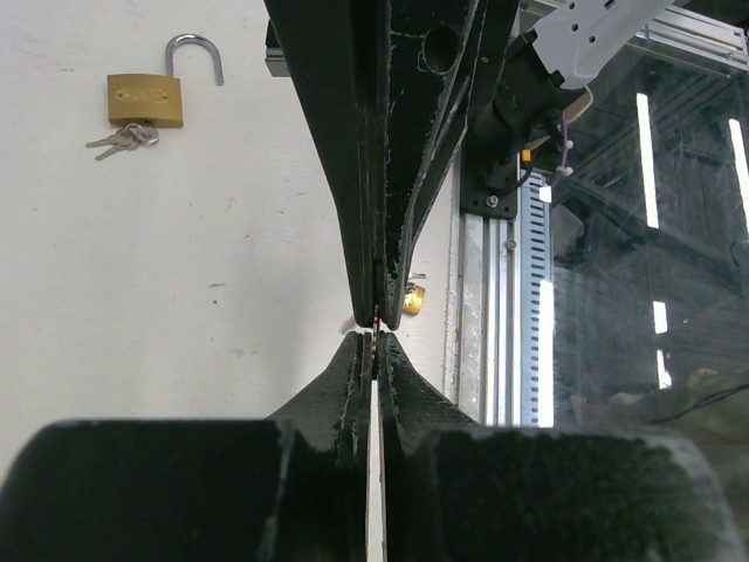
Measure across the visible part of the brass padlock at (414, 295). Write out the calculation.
True size ~ 3.0 cm
Edge pixels: (411, 313), (416, 285)
Size in the image = sqrt((416 - 411)**2 + (313 - 285)**2) = 28 px
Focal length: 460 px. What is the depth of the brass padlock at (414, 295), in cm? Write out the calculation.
Distance from the camera = focal length * true size / size in the image = 460 * 3.0 / 28 = 49.3 cm
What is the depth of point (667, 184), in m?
0.63
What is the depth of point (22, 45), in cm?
44.7
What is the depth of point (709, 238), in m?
0.62
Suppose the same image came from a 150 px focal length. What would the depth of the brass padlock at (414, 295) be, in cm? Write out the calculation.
Distance from the camera = focal length * true size / size in the image = 150 * 3.0 / 28 = 16.1 cm
